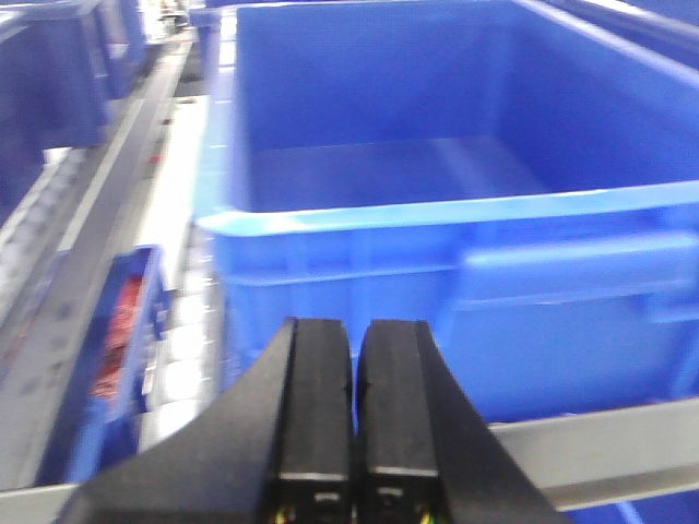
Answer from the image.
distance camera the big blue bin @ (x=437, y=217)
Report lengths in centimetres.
Roughly 21.6 cm from the viewpoint.

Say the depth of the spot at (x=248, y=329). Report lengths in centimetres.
I'd say 25.0 cm.

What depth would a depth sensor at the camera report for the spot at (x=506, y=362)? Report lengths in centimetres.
The spot at (x=506, y=362) sits about 28.1 cm away.

